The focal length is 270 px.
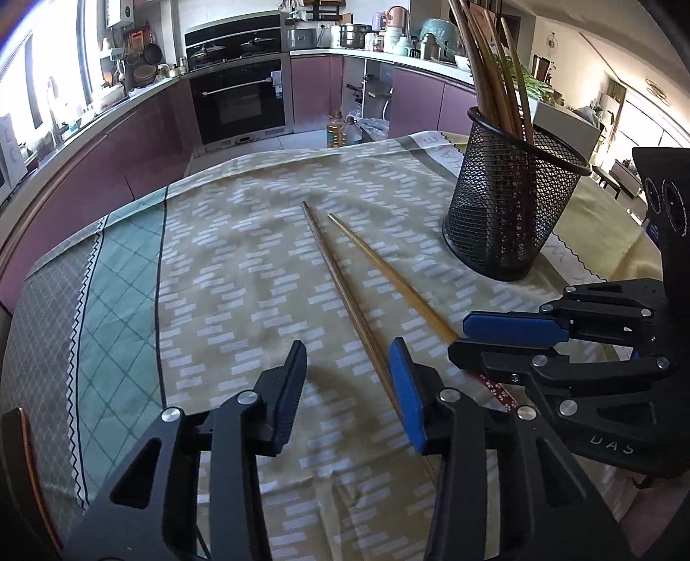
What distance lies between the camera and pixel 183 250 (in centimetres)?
17.1

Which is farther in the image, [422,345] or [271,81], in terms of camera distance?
[271,81]

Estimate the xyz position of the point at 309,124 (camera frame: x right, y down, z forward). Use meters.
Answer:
(-0.335, -1.362, 2.043)

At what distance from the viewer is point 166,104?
3.750 feet

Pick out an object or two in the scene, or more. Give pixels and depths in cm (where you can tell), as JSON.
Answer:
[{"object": "light chopstick", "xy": [407, 290], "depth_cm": 15.6}, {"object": "patterned cloth", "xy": [241, 268], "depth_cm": 16.3}, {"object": "dark chopstick", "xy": [340, 294], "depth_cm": 15.2}, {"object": "black mesh cup", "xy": [512, 207]}]

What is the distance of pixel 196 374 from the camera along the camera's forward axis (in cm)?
11.7

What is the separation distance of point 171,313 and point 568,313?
22.4 cm

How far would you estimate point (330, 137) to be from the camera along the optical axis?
1.661 metres

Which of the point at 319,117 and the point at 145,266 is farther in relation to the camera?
the point at 319,117

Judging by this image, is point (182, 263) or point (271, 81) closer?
point (182, 263)

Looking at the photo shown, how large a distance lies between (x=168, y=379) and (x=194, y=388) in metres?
0.019

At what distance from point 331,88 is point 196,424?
2.381 metres

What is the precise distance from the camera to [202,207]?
0.202 m

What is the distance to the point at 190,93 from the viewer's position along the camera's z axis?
1.406 meters

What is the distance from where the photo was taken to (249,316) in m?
0.141

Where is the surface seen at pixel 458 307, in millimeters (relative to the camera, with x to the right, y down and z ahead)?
(67, 17, 150)

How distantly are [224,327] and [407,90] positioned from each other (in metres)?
1.293

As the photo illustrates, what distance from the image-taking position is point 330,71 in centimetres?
169.1
